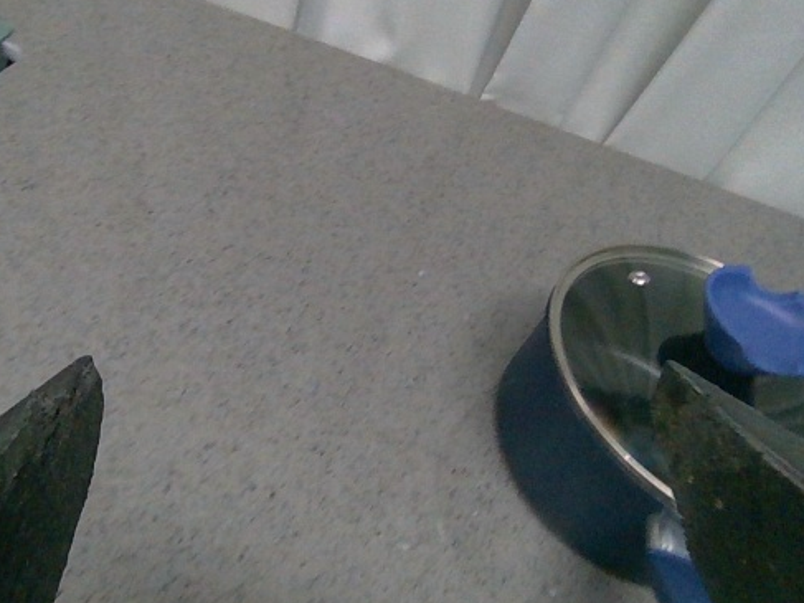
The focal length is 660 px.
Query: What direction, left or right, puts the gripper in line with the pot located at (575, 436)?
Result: Right
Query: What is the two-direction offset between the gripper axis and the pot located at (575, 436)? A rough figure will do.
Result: Right 0.11 meters, down 0.15 meters
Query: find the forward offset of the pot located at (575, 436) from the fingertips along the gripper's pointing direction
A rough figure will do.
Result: 0.14 meters
